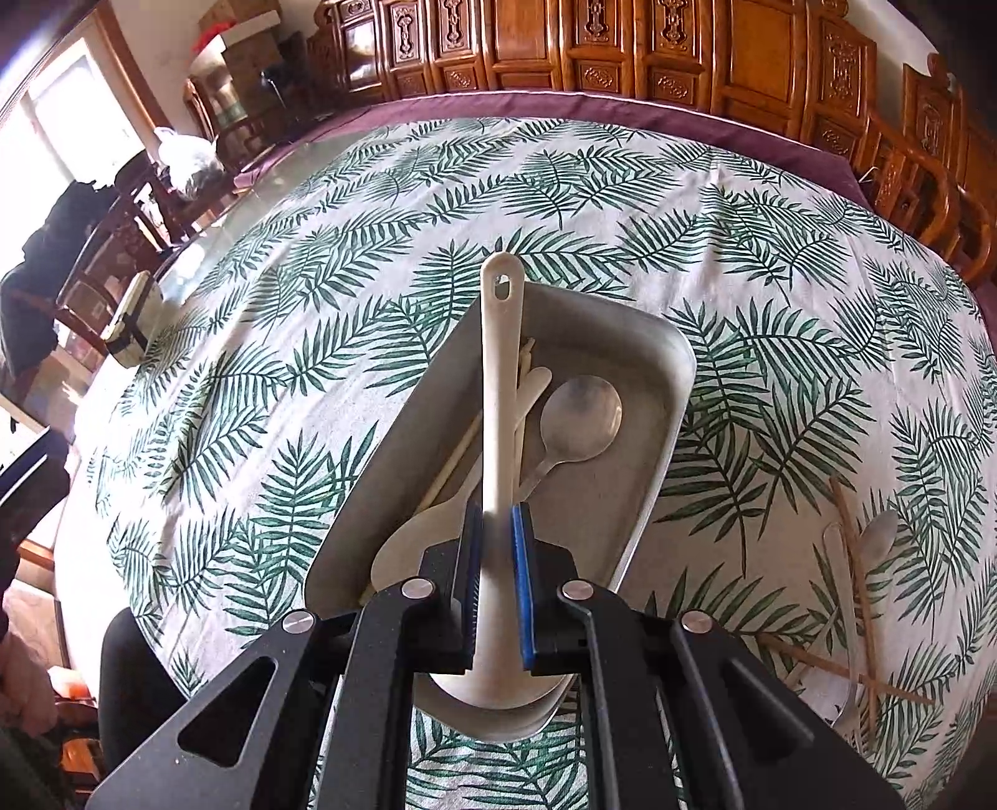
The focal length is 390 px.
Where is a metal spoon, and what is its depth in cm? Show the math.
Location: (577, 415)
Endpoints: (540, 433), (602, 451)
Apparent size = √((602 − 540)² + (451 − 433)²) = 65 px
Real size ≈ 3.5 cm
Distance from the camera = focal length × real size / apparent size = 390 × 3.5 / 65 = 21.0 cm
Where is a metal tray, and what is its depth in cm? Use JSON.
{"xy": [661, 399], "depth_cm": 21.1}
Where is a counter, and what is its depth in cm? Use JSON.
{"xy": [312, 300], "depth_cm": 32.6}
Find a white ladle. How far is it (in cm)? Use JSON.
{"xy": [500, 399], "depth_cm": 12.6}
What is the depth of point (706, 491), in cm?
18.9
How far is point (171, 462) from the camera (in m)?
0.269
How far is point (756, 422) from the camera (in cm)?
20.0
